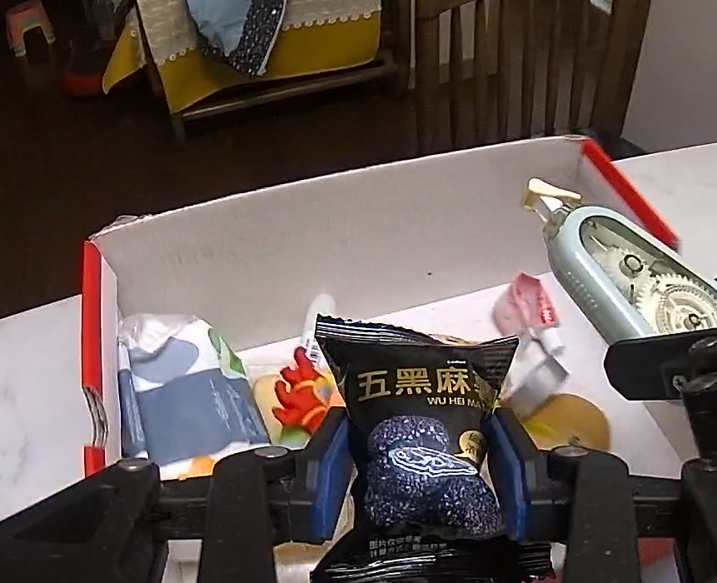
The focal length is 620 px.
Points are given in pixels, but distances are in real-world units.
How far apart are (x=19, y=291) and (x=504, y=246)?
1.467 meters

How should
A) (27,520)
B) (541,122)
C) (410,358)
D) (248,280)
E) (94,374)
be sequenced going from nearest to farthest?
(27,520)
(410,358)
(94,374)
(248,280)
(541,122)

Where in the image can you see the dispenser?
[635, 276]

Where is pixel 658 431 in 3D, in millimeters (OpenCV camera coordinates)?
(168, 81, 319)

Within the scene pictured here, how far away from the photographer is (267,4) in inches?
58.40

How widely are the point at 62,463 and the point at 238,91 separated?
1.645 meters

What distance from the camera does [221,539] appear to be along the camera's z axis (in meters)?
0.077

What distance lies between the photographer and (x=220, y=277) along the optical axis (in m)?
0.330

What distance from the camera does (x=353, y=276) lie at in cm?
35.7

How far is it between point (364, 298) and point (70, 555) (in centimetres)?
30.9

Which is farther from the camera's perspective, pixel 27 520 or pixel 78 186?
pixel 78 186

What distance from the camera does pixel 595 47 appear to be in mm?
1017

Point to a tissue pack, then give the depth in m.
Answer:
(185, 385), 0.282 m

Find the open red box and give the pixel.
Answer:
[342, 226]

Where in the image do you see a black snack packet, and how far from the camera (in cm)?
[417, 427], 13.5 cm

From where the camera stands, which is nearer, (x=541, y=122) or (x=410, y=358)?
(x=410, y=358)

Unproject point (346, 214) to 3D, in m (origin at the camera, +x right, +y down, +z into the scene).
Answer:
(-0.006, -0.040, 0.326)

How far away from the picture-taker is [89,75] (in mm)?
2044

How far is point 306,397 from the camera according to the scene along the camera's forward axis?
278 millimetres

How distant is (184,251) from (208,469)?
11.5 cm

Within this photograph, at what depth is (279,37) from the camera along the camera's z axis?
1.647 metres
